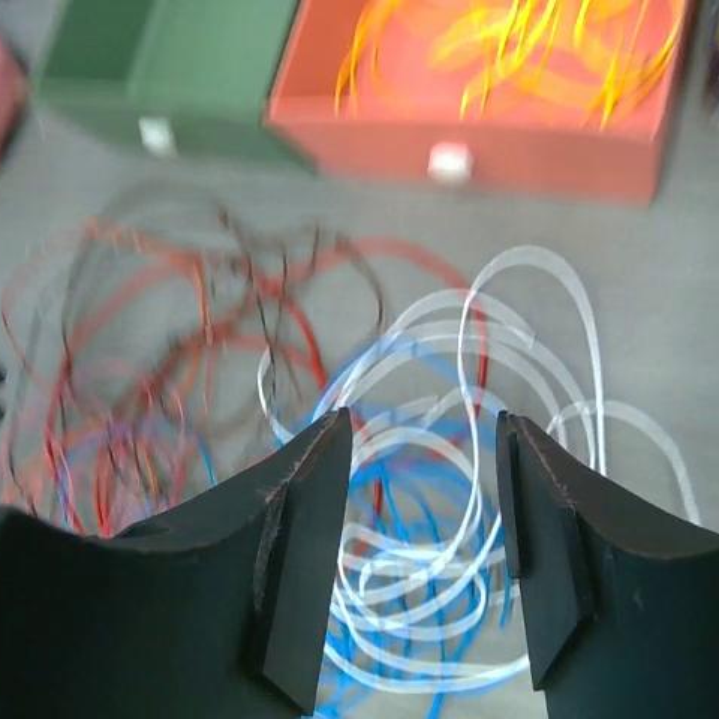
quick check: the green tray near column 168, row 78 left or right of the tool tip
left
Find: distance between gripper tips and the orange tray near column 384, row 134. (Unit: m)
0.176 metres
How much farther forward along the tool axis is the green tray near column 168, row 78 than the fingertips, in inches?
12.9 inches
